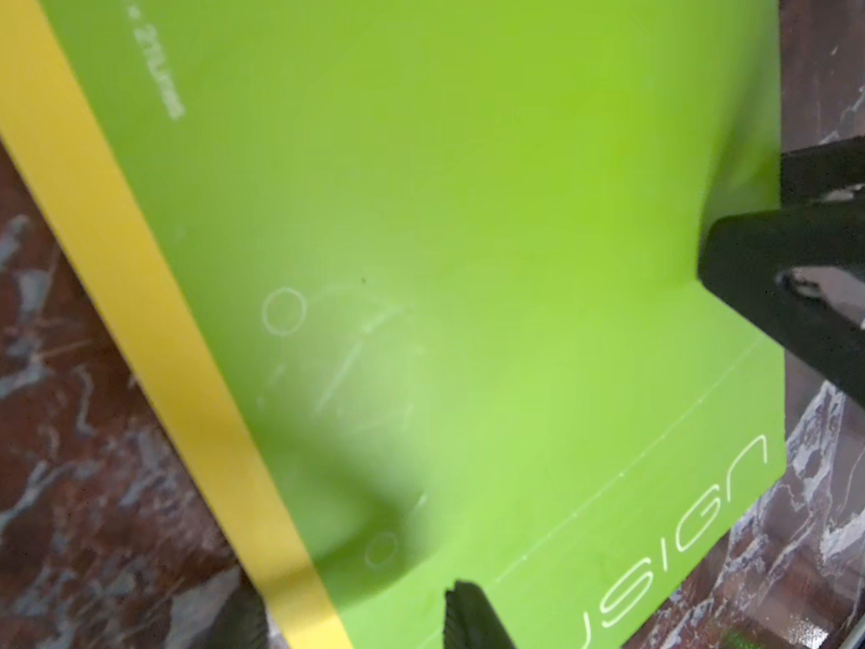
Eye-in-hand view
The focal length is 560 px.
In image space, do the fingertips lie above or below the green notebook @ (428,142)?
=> below
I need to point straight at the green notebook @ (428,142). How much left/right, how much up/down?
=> 1.1 cm right; 6.9 cm up
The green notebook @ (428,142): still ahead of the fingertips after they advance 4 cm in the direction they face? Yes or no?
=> no
